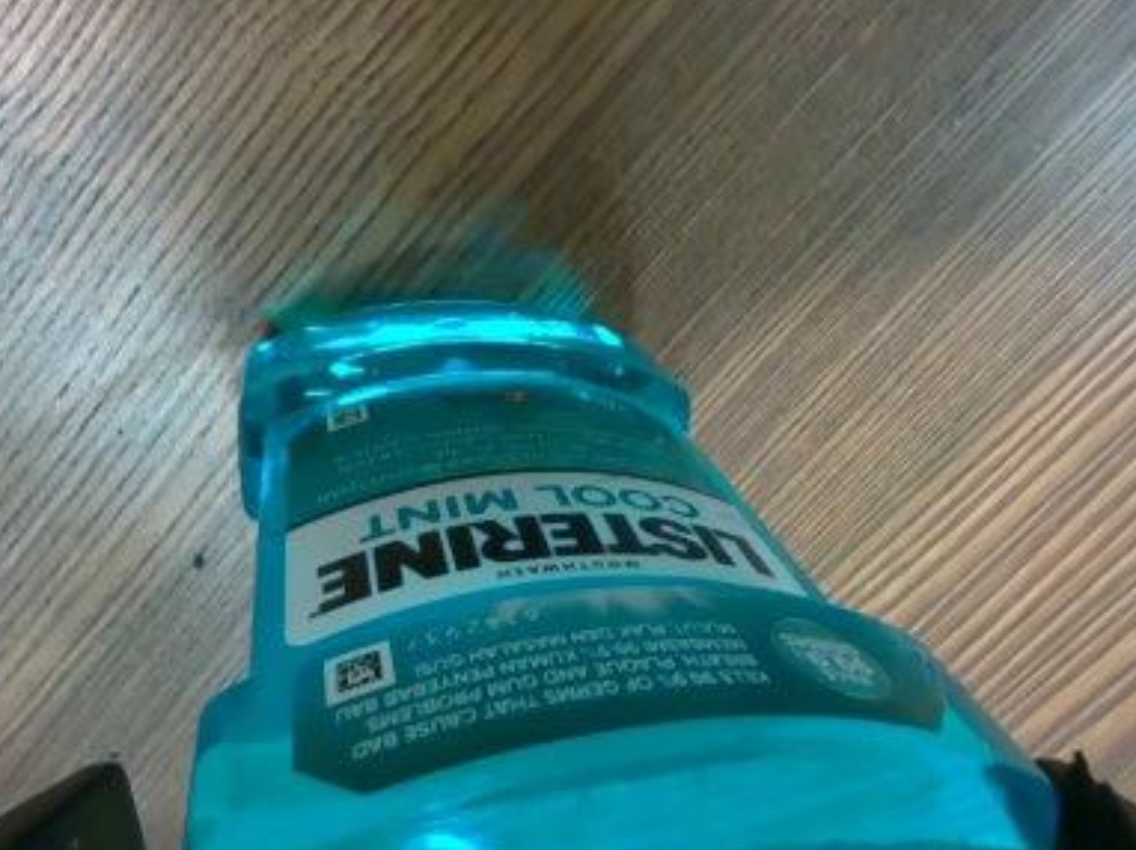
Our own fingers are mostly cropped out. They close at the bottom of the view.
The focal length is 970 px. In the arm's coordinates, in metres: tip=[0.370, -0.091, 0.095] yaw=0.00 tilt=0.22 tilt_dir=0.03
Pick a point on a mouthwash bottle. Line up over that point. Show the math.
Mouthwash bottle: at (593, 777)
Going straight down, the gripper lands at: (451, 406)
Error right in the image ≈ -0.002 m
Error up in the image ≈ 0.023 m, ignoring height (the point only appears below the landing spot because of the viewpoint)
Image right, in the arm's axes = (cos(yaw), sin(yaw)) = (cos(0.00), sin(0.00)) = (1.000, 0.000)
Image up, in the arm's axes = (-sin(yaw), cos(yaw)) = (0.000, 1.000)
Move = error right · image right + error up · image up = -0.002 · (1.000, 0.000) + 0.023 · (0.000, 1.000) = (-0.002, 0.023) m
Goal = tip + move = (0.370, -0.091) + (-0.002, 0.023) = (0.368, -0.068) m
Distance to move = √((-0.002)² + 0.023²) = 0.023 m
Lined up before the move (within 0.02 m)? 0.023 ≥ 0.02, so no
